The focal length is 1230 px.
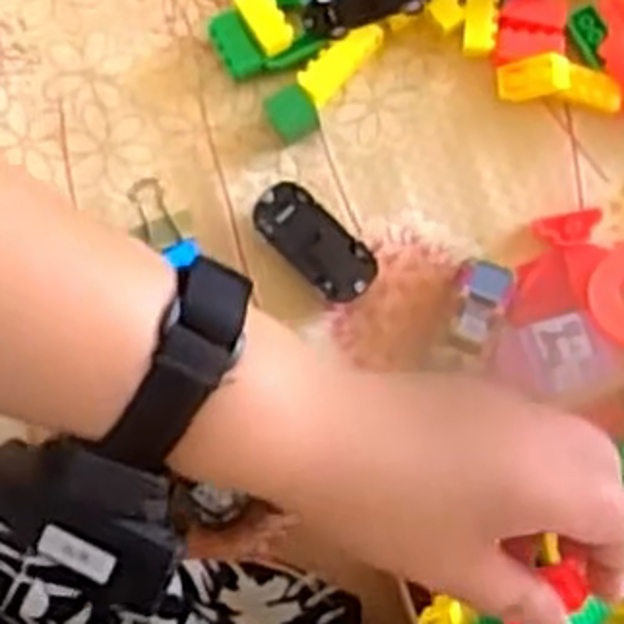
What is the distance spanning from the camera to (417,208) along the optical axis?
23.58 inches

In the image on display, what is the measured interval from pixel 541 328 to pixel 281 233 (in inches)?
5.21

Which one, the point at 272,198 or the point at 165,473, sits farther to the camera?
the point at 272,198

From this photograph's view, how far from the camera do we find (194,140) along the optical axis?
60.5cm

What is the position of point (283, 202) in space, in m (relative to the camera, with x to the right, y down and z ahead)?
(-0.013, -0.052, 0.580)

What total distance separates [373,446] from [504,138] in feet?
0.829

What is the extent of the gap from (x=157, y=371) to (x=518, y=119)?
0.979 ft

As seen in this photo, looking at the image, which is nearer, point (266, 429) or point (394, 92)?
point (266, 429)

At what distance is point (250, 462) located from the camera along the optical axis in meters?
0.393

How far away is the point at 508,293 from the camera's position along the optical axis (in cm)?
58.9

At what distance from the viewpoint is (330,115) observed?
1.987 ft

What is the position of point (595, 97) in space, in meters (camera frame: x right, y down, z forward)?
(0.139, -0.105, 0.595)

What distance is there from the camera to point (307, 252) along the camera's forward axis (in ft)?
1.886

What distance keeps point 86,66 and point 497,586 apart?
332mm

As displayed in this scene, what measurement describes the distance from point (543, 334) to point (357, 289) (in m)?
0.092

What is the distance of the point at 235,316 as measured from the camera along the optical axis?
1.272 ft

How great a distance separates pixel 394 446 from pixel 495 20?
0.282 m

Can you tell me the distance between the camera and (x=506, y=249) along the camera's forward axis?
601 mm

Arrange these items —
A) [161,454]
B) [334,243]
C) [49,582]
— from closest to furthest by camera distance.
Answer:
[161,454], [49,582], [334,243]

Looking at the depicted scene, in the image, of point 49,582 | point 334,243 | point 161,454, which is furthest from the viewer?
point 334,243

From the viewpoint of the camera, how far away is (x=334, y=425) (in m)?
0.394

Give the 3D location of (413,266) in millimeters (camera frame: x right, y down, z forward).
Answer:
(50, -23, 600)

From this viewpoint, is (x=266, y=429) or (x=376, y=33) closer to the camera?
(x=266, y=429)
